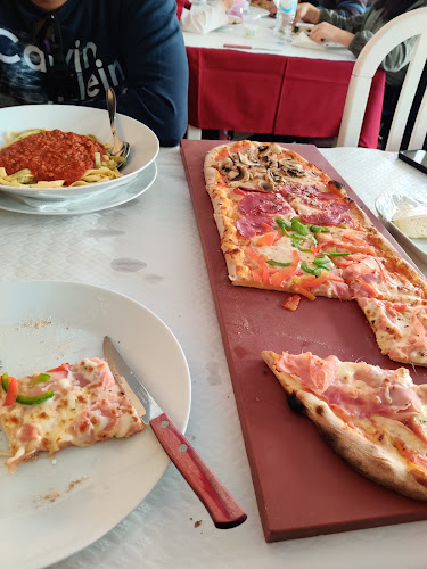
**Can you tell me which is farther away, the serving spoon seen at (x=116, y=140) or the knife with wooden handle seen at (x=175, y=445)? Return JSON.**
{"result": "serving spoon"}

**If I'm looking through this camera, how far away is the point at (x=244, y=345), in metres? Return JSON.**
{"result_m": 0.847}

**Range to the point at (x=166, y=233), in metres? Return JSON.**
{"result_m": 0.984}

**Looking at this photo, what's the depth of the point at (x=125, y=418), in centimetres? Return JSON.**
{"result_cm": 75.4}

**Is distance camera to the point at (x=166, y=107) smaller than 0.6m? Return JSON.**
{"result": false}

